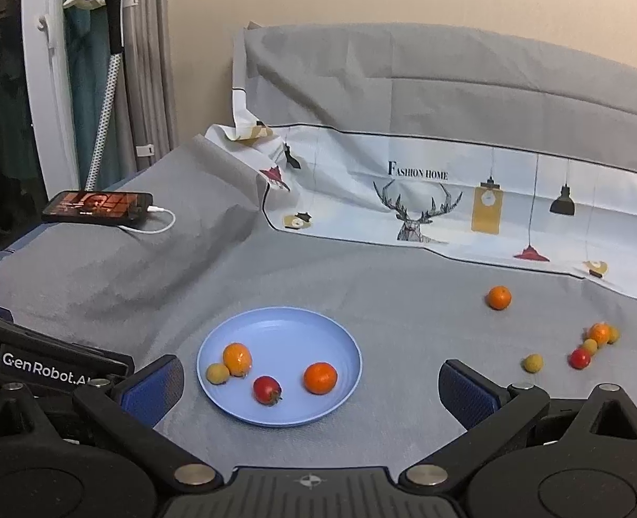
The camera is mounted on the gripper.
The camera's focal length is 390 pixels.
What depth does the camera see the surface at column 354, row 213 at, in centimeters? 82.4 cm
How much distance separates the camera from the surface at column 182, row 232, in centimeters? 53.2 cm
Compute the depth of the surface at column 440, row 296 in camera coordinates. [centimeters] 59.4 cm
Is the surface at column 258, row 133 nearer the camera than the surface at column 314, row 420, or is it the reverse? the surface at column 314, row 420
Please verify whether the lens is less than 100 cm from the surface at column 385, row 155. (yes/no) yes
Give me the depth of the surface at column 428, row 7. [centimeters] 77.3 cm
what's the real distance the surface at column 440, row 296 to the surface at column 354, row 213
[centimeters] 30.0 cm
